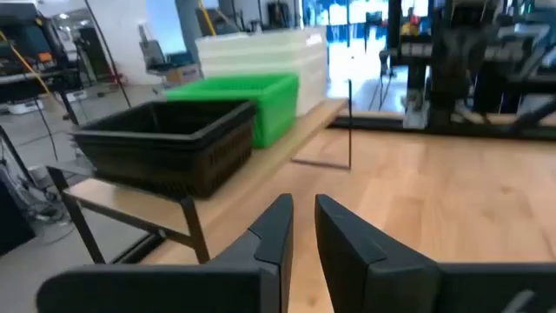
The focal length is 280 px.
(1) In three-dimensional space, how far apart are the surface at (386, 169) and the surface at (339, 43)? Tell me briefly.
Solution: Just about 445.1 centimeters.
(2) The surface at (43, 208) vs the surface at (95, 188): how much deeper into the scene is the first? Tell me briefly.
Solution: Something like 189.1 centimeters.
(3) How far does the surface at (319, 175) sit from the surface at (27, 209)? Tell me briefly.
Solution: 243.8 centimeters or so.
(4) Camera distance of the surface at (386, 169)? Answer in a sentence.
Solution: Its depth is about 56.4 centimeters.
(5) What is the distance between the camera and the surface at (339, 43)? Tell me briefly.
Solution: About 452.8 centimeters from the camera.
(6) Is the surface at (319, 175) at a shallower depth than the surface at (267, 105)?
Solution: no
